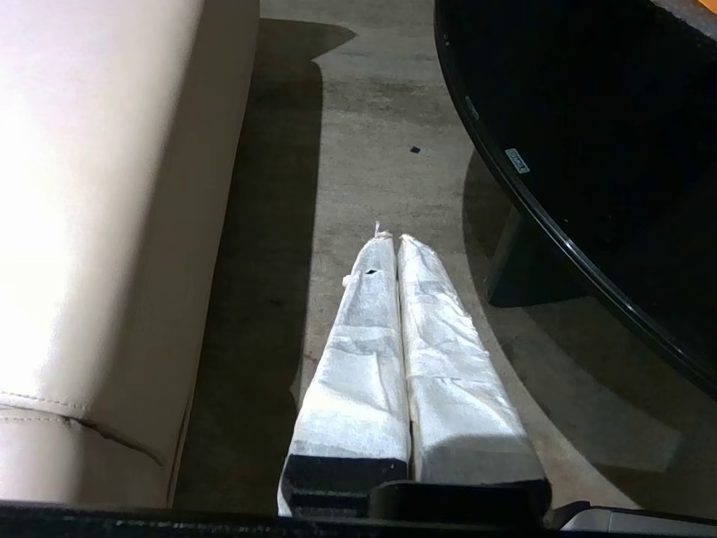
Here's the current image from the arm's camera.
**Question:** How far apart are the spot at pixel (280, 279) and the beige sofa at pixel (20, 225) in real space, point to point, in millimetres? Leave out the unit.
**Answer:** 496

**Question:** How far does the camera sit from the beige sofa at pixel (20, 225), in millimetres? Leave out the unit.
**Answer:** 318

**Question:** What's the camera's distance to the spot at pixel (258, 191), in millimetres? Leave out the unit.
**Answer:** 890

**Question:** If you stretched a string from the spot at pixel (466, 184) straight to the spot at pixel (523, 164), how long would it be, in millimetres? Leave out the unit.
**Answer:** 562

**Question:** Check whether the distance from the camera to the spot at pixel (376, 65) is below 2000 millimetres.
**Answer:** Yes.

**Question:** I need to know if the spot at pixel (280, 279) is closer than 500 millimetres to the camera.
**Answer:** No.

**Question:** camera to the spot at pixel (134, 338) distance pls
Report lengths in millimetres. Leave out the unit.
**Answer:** 341

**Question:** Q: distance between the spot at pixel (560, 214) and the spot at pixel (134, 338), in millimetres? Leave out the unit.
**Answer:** 323

